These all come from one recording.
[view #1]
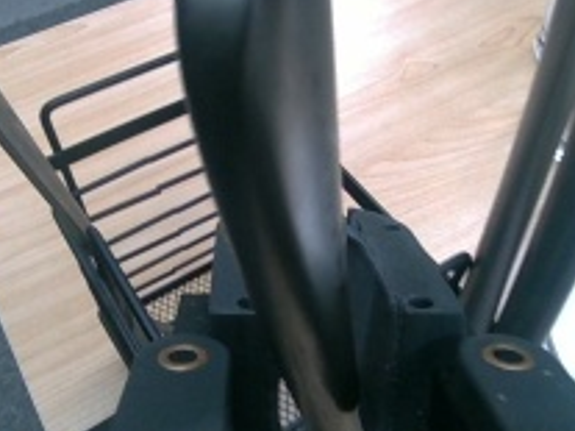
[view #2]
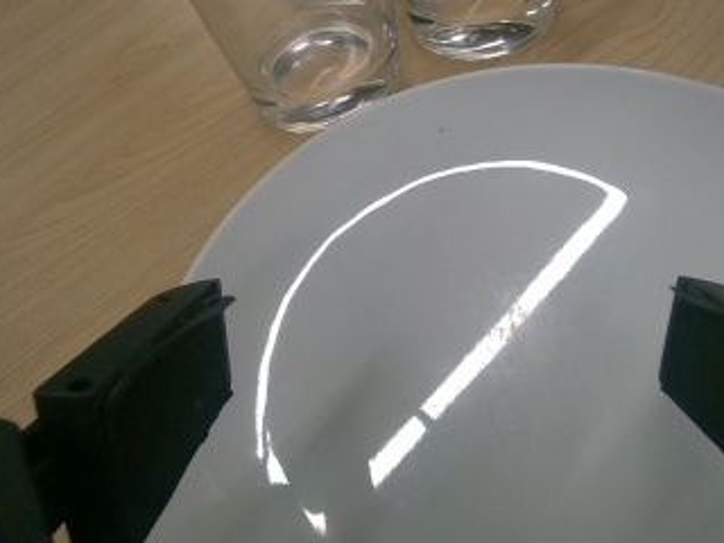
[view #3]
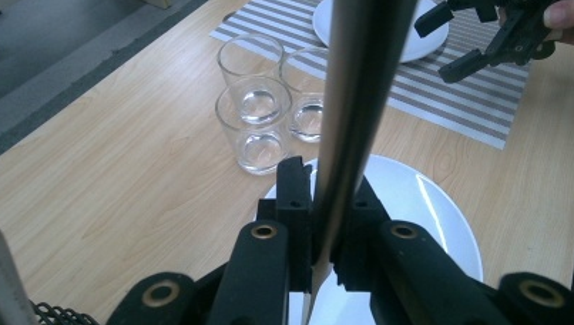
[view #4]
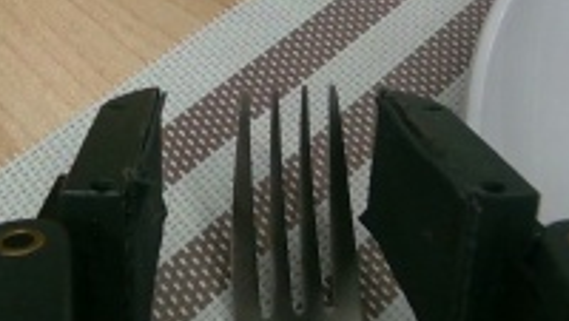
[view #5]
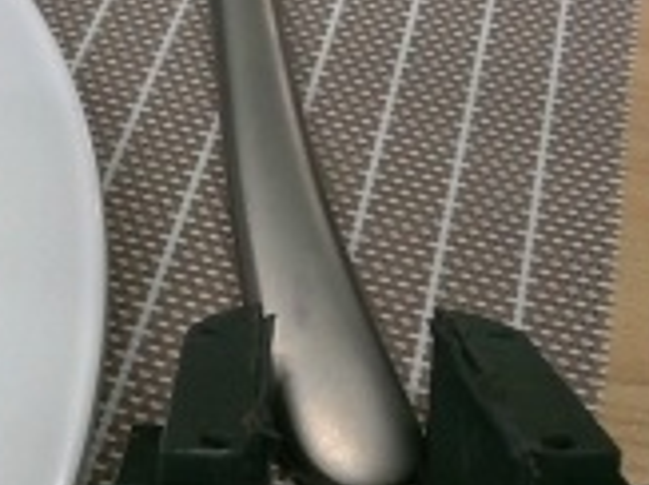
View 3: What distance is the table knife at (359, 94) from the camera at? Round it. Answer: 2 inches.
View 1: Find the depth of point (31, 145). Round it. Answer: 5 inches.
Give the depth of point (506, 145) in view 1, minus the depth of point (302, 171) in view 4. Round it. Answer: 10 inches.
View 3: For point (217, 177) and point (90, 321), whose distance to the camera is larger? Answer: Point (217, 177).
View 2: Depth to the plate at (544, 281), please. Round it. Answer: 5 inches.
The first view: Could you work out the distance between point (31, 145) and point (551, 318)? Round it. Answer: 5 inches.
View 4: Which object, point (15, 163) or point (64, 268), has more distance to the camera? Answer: Point (15, 163).
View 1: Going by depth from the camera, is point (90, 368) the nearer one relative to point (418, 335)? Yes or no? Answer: No.
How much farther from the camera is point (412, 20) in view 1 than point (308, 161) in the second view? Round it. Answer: 11 inches.
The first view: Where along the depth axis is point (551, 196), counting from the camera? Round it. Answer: 5 inches.
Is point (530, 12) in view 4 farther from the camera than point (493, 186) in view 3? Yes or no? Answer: No.
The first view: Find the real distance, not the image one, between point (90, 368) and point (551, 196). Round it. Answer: 9 inches.
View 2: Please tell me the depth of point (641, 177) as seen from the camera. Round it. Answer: 6 inches.
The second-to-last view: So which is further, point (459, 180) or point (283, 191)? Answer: Point (283, 191).
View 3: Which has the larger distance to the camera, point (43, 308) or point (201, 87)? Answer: Point (201, 87).
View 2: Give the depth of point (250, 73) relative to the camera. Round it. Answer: 7 inches.
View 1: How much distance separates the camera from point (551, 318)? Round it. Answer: 5 inches.
